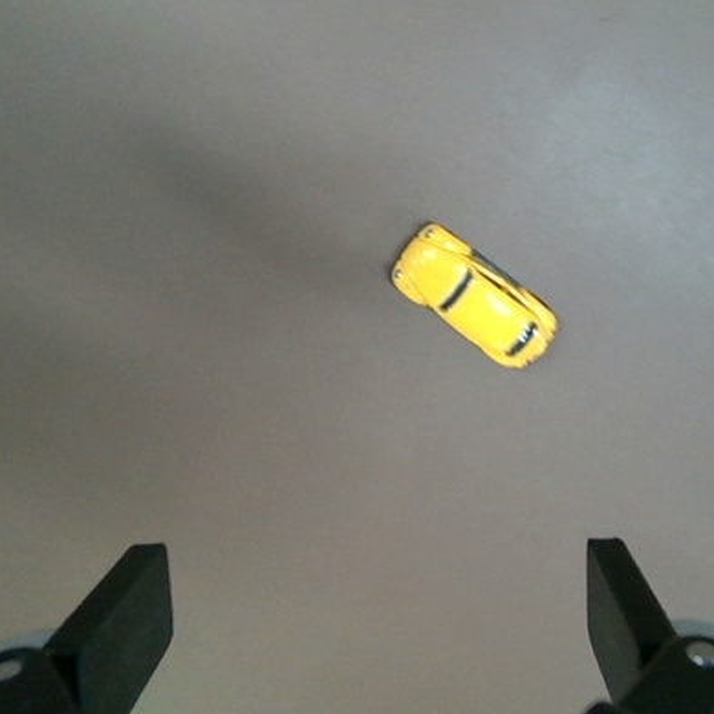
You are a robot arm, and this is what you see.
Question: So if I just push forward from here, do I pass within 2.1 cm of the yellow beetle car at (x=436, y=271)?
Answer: no

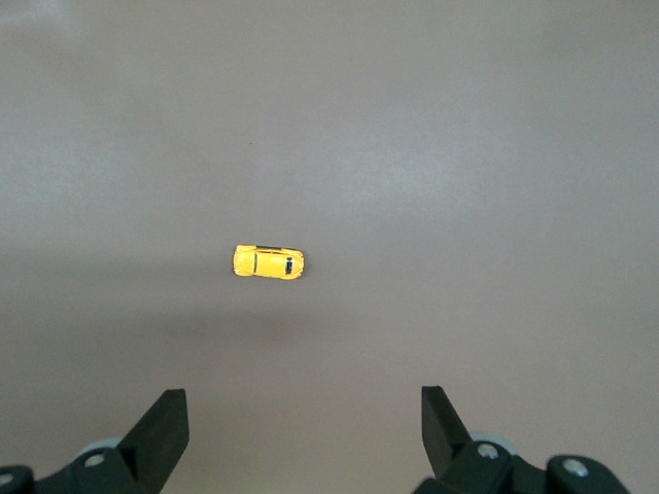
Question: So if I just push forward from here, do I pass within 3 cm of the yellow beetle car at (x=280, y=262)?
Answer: no

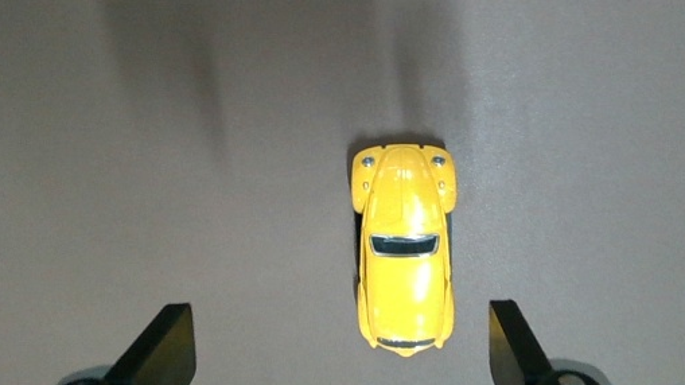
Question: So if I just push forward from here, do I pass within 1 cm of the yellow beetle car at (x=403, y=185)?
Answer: no

